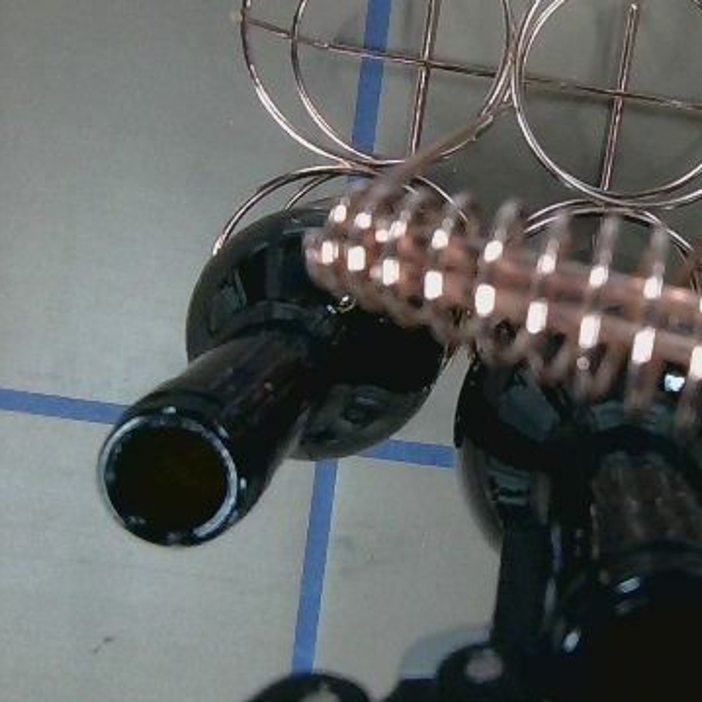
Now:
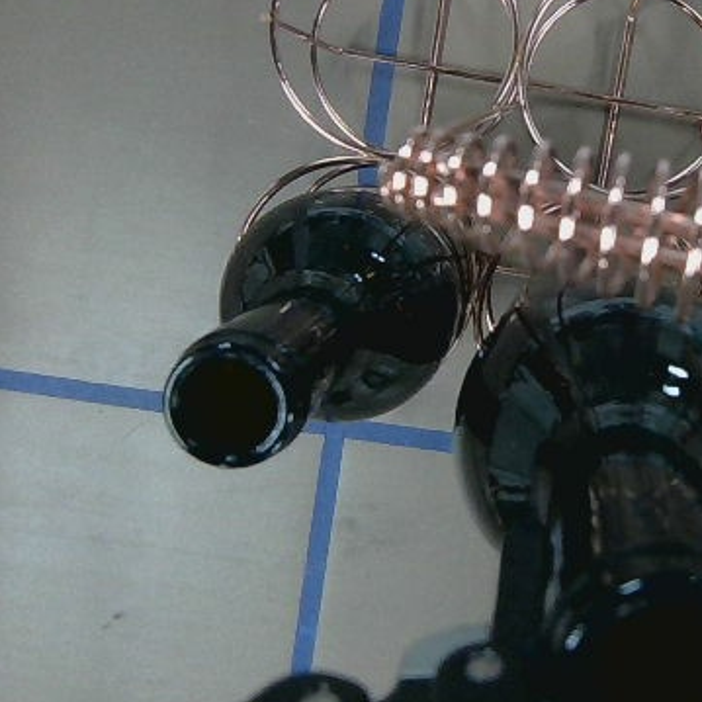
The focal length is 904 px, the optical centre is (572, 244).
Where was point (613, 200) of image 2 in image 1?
[597, 278]
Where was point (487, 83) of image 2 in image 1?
[482, 77]
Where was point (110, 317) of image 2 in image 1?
[91, 331]
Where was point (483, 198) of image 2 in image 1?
[433, 275]
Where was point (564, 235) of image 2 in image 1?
[533, 325]
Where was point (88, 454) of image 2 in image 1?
[73, 473]
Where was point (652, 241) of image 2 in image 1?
[646, 334]
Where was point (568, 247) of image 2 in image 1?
[539, 338]
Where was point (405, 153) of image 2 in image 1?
[341, 214]
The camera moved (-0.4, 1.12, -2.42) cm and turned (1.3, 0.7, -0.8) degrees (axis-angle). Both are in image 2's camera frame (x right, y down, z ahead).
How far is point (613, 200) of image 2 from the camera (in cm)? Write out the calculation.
In image 1: (597, 278)
Lens distortion: small
Corrected for the turn = (597, 278) rotated by (-1.3, -0.7, 0.8) degrees = (585, 299)
Disparity in y = 299 - 200 = 99 px
Pixels from centre = 299 - 244 = 55 px
Depth = (focal length * move down - pixels from centre * move ahead) / disparity = (904 * 1.12 - 55 * (-2.42)) / 99 = (1012.48 - (-133.1)) / 99 = 1145.58 / 99 = 11.6 cm
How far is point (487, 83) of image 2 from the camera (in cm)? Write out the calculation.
In image 1: (482, 77)
Lens distortion: small
Corrected for the turn = (482, 77) rotated by (-1.3, -0.7, 0.8) degrees = (473, 97)
Disparity in x = 473 - 487 = -14 px
Pixels from centre = 473 - 572 = -99 px
Depth = (focal length * move right - pixels from centre * move ahead) / disparity = (904 * (-0.4) - (-99) * (-2.42)) / (-14) = (-361.6 - 239.58) / (-14) = -601.18 / (-14) = 42.9 cm
